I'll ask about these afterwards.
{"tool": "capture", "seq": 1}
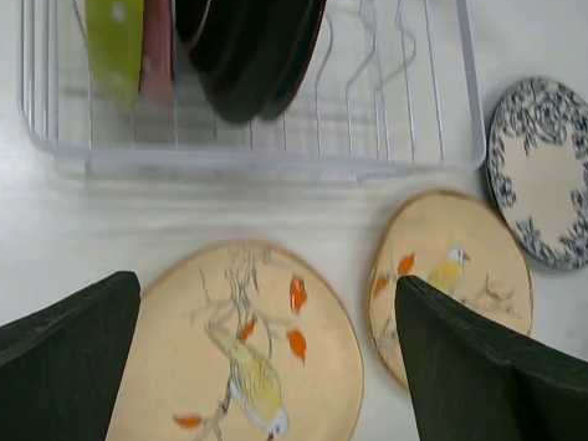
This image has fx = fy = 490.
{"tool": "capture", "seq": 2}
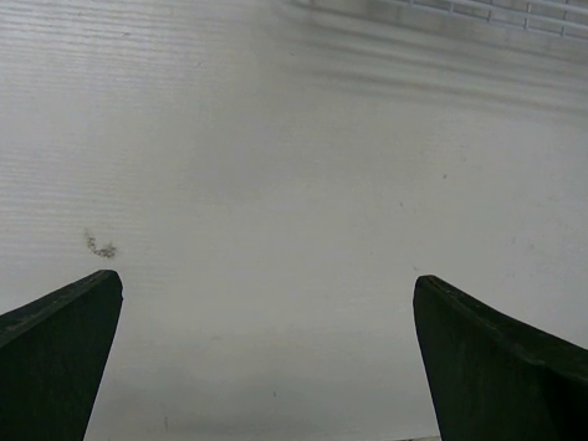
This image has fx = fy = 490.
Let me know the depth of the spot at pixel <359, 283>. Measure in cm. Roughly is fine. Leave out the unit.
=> 34
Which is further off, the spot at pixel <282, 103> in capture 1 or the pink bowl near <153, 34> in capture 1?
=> spot at pixel <282, 103> in capture 1
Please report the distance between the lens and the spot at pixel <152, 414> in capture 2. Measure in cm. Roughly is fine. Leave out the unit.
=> 30
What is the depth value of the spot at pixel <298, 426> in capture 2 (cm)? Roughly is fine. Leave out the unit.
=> 33
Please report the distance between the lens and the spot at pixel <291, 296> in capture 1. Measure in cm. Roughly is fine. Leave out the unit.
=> 39
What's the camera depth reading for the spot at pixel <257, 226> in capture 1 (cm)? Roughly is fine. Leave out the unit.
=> 40
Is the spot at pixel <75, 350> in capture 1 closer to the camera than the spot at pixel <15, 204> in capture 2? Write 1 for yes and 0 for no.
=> 1
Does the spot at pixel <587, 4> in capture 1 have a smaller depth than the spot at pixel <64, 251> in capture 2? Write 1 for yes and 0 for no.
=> 0
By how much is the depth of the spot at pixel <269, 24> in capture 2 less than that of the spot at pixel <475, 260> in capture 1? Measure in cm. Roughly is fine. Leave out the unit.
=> 17
